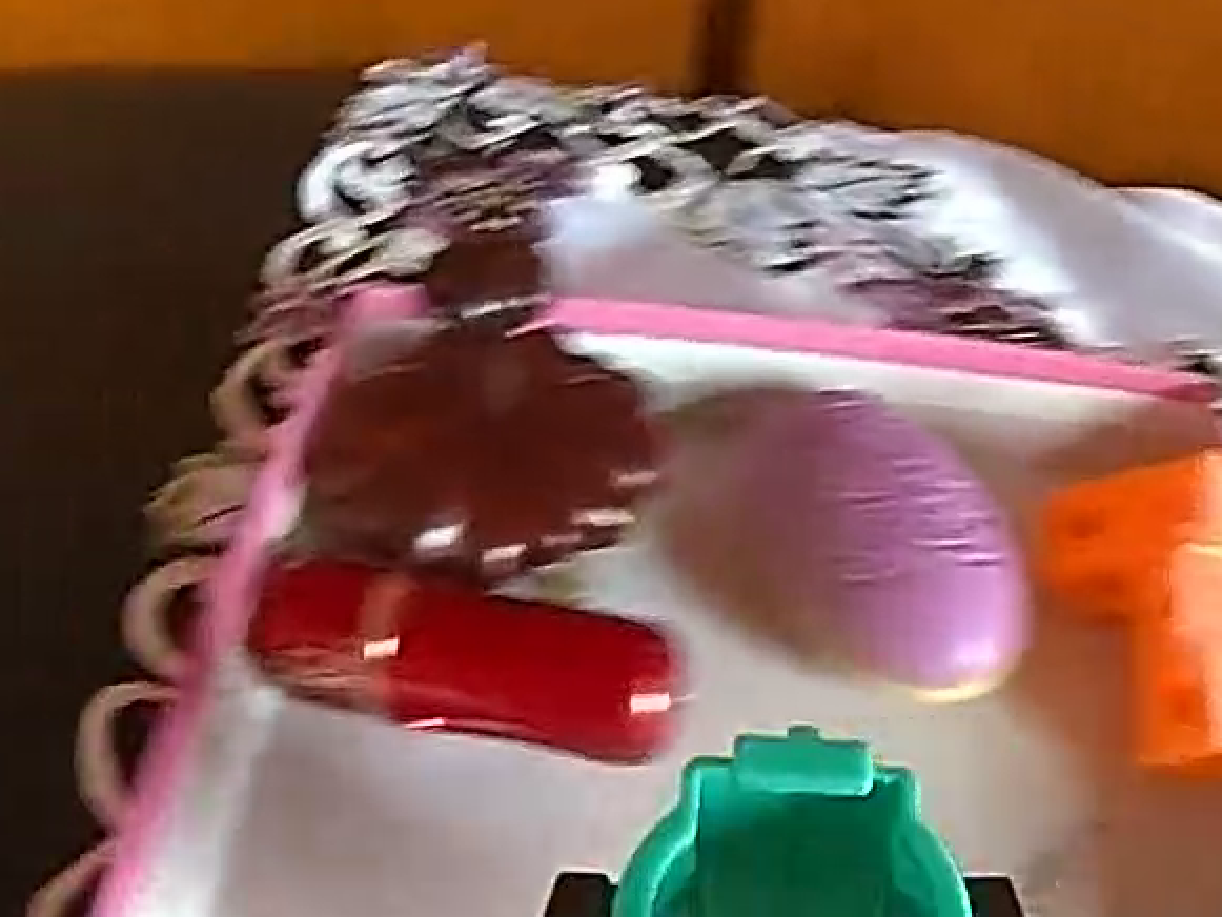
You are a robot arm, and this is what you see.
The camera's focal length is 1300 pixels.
Any idea how far the orange block at pixel (x=1176, y=629) is from the red cylinder at pixel (x=472, y=665)?
Answer: 12.2 centimeters
Grasp planning: width of the red cylinder?
Answer: 2.4 centimeters
Which one is closer to the lens, the orange block or the pink-rimmed tray, in this image?
Answer: the pink-rimmed tray
